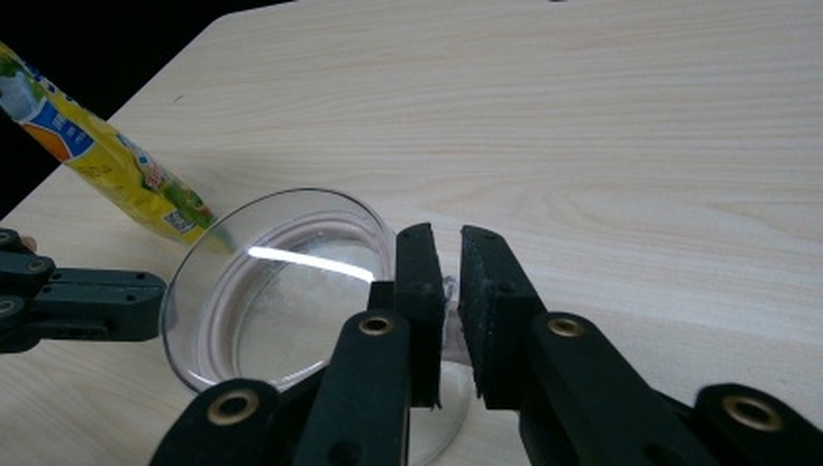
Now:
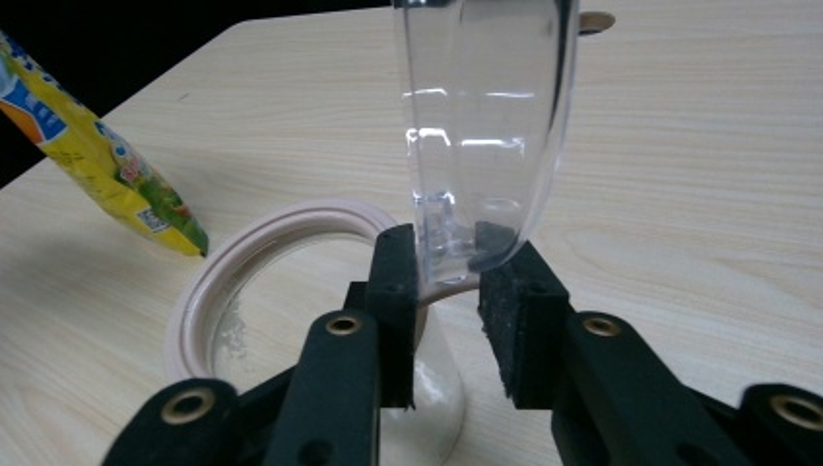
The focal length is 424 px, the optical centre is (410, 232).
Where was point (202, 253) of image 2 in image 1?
[227, 248]
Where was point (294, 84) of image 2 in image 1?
[287, 75]
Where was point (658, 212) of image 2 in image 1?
[653, 166]
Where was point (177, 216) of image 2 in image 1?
[200, 216]
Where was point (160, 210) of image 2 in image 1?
[184, 212]
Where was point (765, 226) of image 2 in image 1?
[751, 169]
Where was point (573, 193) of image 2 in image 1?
[572, 156]
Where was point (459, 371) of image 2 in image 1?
hidden
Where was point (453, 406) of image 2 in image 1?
hidden
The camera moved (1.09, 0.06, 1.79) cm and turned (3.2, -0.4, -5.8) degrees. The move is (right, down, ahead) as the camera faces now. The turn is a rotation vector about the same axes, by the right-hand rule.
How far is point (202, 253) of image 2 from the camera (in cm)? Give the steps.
In image 1: (227, 248)
Lens distortion: small
With the camera's turn undone = (227, 248) rotated by (-3.2, 0.4, 5.8) degrees = (228, 253)
Disparity in x = 228 - 202 = 26 px
Pixels from centre = 228 - 410 = -182 px
Depth = (focal length * move right - pixels from centre * move ahead) / disparity = (424 * 1.09 - (-182) * 1.79) / 26 = (462.16 - (-325.78)) / 26 = 787.94 / 26 = 30.3 cm
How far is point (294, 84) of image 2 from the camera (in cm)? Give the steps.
In image 1: (287, 75)
Lens distortion: small
With the camera's turn undone = (287, 75) rotated by (-3.2, 0.4, 5.8) degrees = (308, 91)
Disparity in x = 308 - 294 = 14 px
Pixels from centre = 308 - 410 = -102 px
Depth = (focal length * move right - pixels from centre * move ahead) / disparity = (424 * 1.09 - (-102) * 1.79) / 14 = (462.16 - (-182.58)) / 14 = 644.74 / 14 = 46.1 cm
